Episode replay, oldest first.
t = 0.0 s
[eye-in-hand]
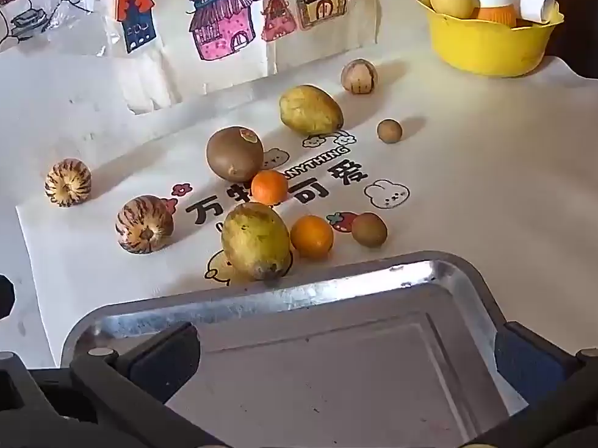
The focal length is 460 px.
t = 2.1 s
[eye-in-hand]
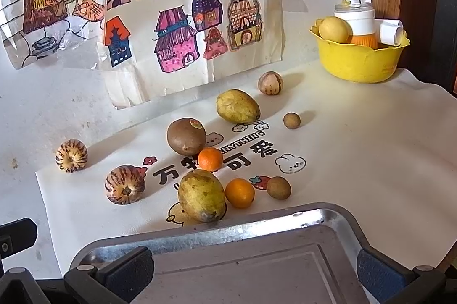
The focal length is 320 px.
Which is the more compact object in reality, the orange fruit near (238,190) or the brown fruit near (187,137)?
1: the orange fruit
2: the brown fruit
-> 1
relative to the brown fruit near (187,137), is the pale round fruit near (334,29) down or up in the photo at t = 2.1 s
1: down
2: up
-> 2
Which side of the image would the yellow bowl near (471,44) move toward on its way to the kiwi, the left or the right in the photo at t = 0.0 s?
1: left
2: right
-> 1
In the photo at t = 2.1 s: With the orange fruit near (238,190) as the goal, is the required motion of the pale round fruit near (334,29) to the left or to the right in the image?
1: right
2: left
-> 2
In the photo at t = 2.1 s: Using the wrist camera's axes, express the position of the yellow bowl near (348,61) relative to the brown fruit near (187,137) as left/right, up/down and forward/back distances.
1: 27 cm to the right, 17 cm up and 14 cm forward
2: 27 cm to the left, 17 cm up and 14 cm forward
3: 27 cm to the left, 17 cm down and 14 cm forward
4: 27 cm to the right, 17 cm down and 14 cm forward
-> 1
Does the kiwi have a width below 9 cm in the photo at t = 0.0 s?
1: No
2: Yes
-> 2
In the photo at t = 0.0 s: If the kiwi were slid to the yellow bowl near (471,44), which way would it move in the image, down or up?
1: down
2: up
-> 2
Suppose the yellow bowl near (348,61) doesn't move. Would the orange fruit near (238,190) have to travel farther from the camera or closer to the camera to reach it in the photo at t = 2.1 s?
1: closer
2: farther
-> 2
